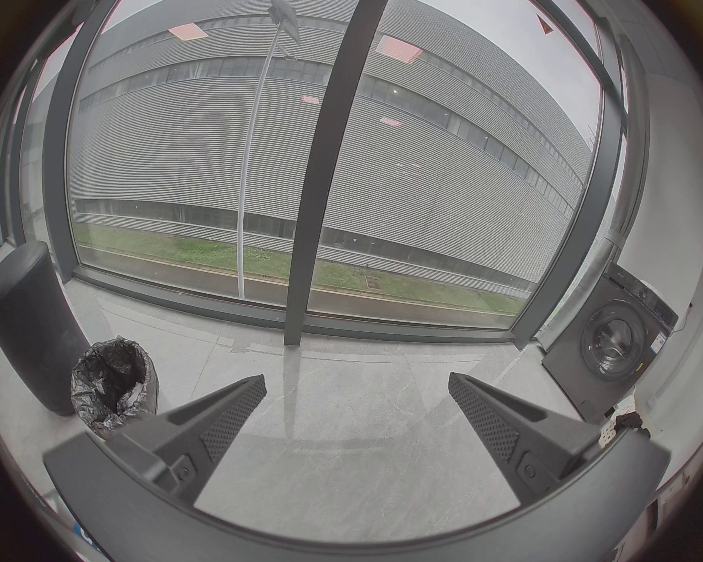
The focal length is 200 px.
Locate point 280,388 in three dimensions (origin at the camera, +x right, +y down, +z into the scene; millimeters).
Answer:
(-235, 353, 578)

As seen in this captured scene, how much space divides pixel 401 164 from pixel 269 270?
0.63 metres

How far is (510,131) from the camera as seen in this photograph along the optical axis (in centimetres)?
51.6

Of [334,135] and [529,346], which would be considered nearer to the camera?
[334,135]

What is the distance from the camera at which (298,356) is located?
2.323 feet

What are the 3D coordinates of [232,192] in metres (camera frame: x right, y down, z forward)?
(-0.417, -0.308, 0.589)

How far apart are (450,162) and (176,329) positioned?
1.22m

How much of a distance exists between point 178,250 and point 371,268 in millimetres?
826

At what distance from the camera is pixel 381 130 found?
1.713 feet

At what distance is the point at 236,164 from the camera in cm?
54.3

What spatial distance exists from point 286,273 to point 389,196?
0.49 m

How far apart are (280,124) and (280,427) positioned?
917mm

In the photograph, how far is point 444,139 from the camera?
21.36 inches

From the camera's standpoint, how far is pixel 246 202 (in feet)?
2.02

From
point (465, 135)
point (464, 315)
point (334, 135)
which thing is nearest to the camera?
point (334, 135)

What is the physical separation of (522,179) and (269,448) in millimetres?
1343

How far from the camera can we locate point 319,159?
0.42 m

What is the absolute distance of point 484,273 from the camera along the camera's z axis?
870 mm

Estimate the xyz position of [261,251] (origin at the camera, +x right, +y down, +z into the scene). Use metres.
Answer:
(-0.345, -0.113, 0.714)

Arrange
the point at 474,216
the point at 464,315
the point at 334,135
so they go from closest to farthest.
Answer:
1. the point at 334,135
2. the point at 474,216
3. the point at 464,315

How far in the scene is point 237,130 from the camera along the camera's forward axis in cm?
48.4

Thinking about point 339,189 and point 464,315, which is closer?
point 339,189
